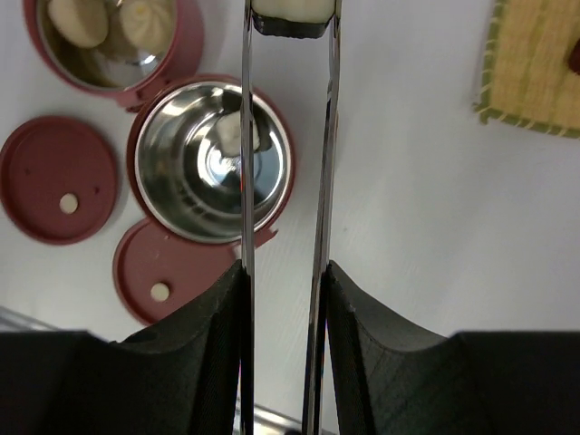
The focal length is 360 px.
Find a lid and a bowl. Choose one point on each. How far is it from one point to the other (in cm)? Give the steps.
Lid: at (57, 163), depth ≈ 39.5 cm
Bowl: at (186, 185), depth ≈ 37.8 cm
Gap in the image plane ≈ 15.4 cm
Depth gap = 39.5 − 37.8 = 1.7 cm
Total distance = √(gap in the image plane² + depth gap²) = √(15.4² + 1.7²) = 15.5 cm
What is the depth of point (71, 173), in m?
0.396
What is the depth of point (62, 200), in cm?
39.8
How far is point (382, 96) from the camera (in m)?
0.360
